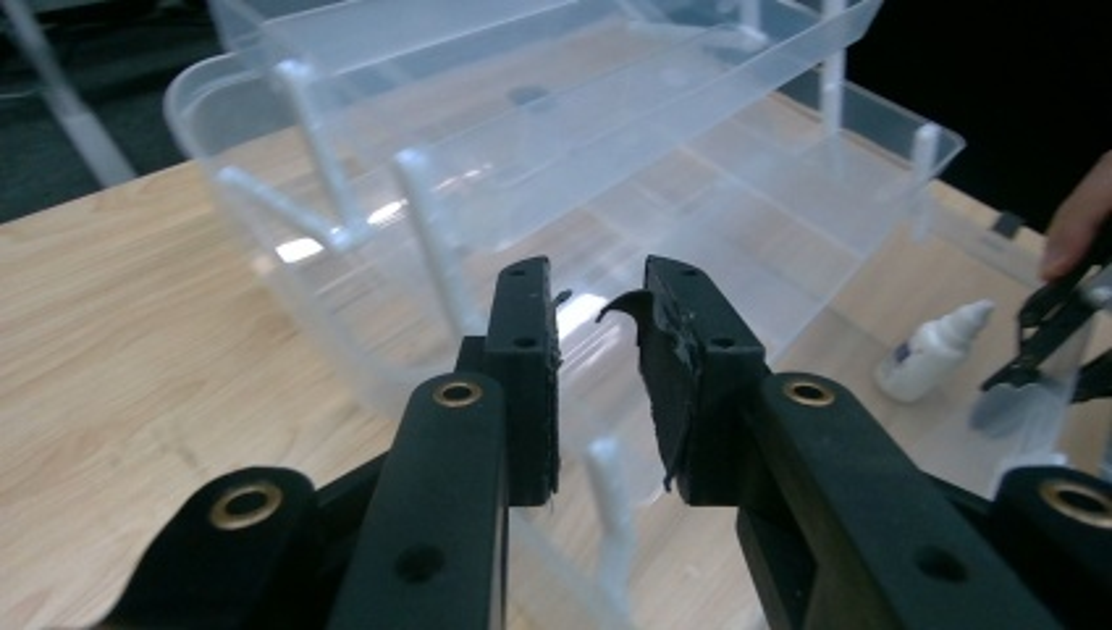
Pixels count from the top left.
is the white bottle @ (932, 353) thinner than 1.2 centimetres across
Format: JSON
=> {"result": false}
